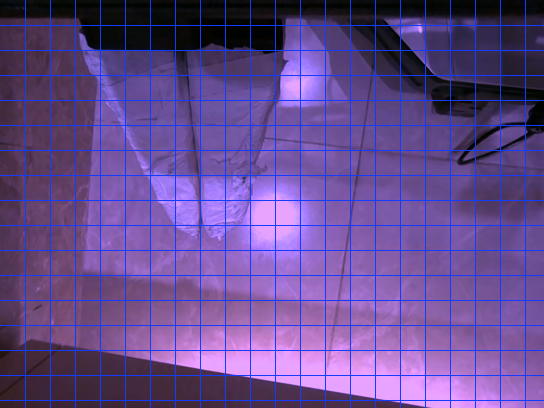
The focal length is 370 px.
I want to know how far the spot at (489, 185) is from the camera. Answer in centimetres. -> 77.7 cm.
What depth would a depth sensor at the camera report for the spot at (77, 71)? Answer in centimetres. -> 68.9 cm.
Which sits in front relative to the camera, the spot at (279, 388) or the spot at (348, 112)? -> The spot at (279, 388).
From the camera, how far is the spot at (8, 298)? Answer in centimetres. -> 55.7 cm.
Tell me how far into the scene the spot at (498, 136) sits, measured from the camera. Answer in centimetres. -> 76.5 cm.
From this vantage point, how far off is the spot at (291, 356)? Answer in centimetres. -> 82.1 cm.
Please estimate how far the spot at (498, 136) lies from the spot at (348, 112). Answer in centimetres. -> 29.6 cm.
